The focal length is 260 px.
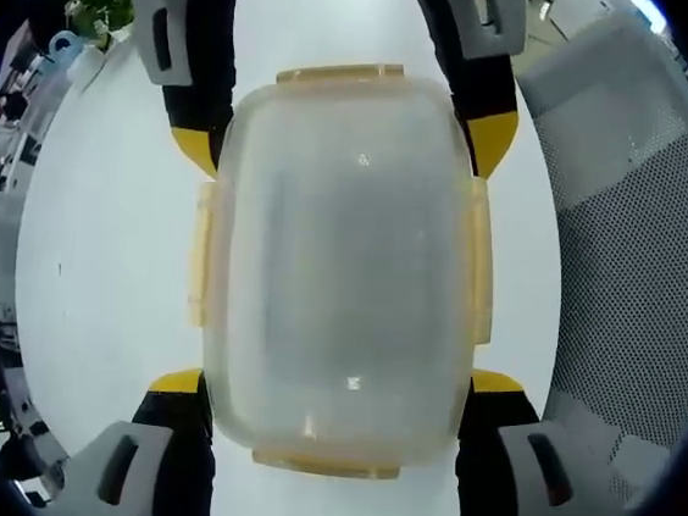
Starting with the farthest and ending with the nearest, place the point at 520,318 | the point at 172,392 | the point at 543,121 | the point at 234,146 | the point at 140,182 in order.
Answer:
the point at 140,182 → the point at 543,121 → the point at 520,318 → the point at 234,146 → the point at 172,392

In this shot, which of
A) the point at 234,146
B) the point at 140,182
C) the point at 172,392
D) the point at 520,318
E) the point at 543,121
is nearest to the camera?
the point at 172,392

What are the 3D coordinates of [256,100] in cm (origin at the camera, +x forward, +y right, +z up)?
(11.2, -4.6, 8.2)

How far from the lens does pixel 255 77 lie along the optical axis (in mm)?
189

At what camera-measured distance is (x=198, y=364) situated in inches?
6.48

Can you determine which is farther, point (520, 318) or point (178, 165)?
point (178, 165)

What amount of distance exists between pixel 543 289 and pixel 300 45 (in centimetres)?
30.1

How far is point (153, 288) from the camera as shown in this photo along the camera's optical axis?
0.581 feet

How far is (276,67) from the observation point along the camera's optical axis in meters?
0.188

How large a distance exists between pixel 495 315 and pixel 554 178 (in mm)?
147

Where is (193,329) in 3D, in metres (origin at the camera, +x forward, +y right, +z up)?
(0.168, -0.115, -0.055)

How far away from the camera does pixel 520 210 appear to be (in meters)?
0.151

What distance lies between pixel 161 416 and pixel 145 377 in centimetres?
18.3

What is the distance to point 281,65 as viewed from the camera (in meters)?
0.188

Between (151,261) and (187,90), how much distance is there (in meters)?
0.168

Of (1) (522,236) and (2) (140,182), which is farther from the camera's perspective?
(2) (140,182)

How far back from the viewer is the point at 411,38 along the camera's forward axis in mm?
178

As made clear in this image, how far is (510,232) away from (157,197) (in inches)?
11.35

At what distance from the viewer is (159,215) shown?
18.4 centimetres

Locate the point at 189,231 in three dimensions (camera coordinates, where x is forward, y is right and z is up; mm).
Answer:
(177, -121, 20)

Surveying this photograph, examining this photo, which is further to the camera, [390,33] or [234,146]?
[390,33]

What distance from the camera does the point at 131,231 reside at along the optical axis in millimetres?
188
